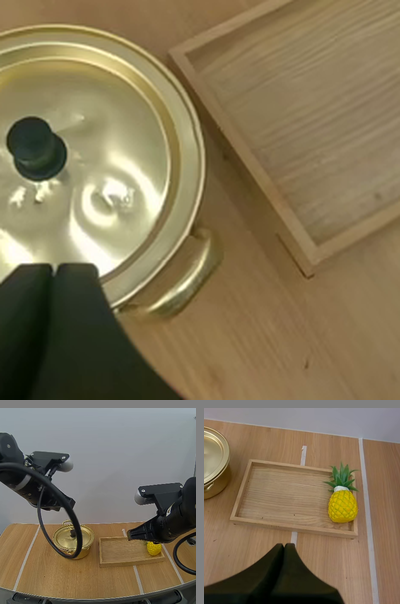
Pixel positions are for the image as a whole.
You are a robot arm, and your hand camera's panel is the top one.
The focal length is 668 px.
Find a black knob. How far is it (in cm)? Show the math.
Location: (34, 144)
Endpoints: (22, 120), (51, 178)
Span in the image = sqrt((51 - 22)^2 + (178 - 120)^2) = 65 px
Real span: about 3.3 cm
Distance = focal length * real span / span in the image = 668 * 3.3 / 65 = 33.9 cm
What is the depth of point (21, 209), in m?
0.332
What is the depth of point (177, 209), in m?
0.327
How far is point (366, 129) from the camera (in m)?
0.405
